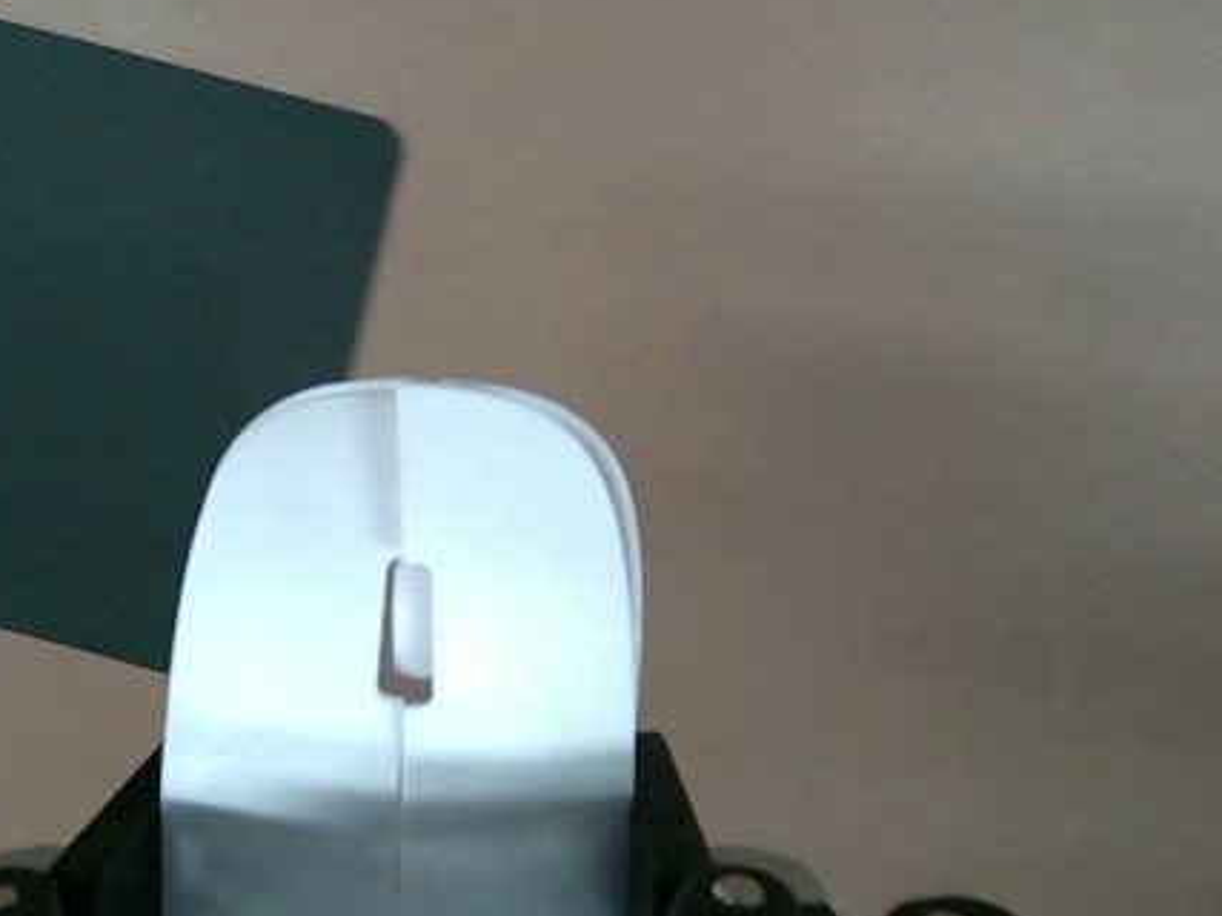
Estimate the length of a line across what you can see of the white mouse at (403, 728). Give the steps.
True size ≈ 5.6 cm
Endpoints: (167, 728), (633, 728)
Size in the image = 633 − 167 = 466 px
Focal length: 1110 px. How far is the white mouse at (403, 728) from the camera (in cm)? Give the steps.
Distance = focal length × true size ÷ size in the image = 1110 × 5.6 ÷ 466 = 13.3 cm
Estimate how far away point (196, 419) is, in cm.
37.6
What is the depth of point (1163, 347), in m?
0.358
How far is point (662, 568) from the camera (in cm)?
38.4
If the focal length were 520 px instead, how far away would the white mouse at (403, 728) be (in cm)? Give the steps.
Distance = focal length × true size ÷ size in the image = 520 × 5.6 ÷ 466 = 6.2 cm
